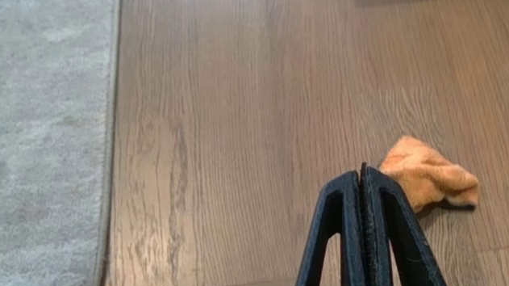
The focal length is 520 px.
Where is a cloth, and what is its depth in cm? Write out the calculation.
Pixel: (428, 177)
Opposite edges: (385, 154), (463, 206)
Size in pixels = sqrt((463 - 385)^2 + (206 - 154)^2) = 94 px
True size ≈ 13.4 cm
Distance from the camera = focal length * true size / size in pixels = 520 * 13.4 / 94 = 74.1 cm
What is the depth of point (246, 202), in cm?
77.0
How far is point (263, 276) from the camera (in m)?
0.719
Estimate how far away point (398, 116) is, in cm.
82.3
